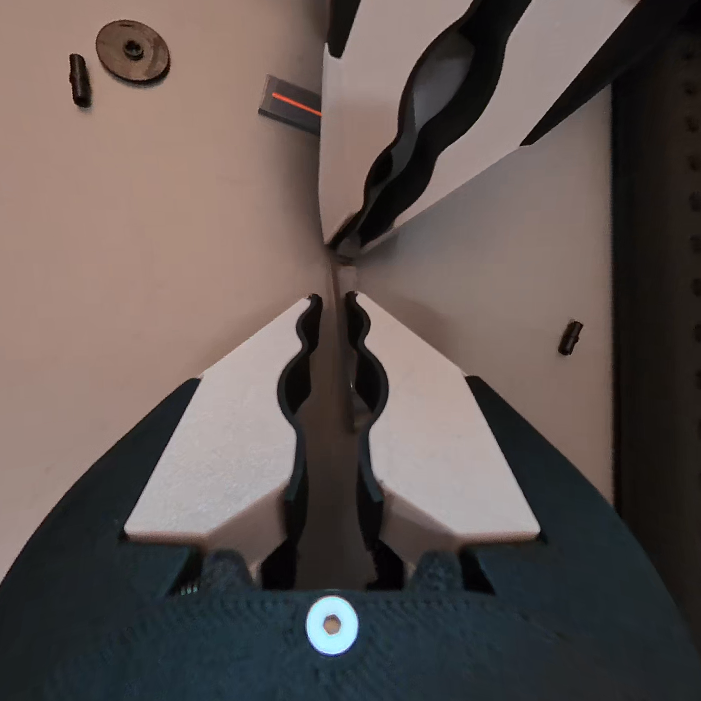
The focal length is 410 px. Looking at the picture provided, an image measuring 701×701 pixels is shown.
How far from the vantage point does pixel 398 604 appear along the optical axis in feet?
0.170

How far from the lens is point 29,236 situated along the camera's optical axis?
4.97 inches

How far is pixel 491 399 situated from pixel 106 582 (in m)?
0.076

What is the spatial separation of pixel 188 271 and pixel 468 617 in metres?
0.130

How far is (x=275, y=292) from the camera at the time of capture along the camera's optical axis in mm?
151

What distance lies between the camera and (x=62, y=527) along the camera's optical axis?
0.063 metres

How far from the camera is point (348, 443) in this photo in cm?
15.3

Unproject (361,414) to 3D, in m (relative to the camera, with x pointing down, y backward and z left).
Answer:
(0.024, -0.155, -0.004)

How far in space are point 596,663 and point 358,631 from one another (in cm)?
2.7

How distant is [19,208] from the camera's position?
126 millimetres

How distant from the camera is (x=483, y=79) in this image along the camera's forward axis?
114 mm

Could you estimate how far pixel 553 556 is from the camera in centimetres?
6.2

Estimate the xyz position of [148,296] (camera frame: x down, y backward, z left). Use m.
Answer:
(-0.018, -0.136, 0.069)

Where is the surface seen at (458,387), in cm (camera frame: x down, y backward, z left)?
(0.8, -9.3, -2.4)

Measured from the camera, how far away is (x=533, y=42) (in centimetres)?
10.2
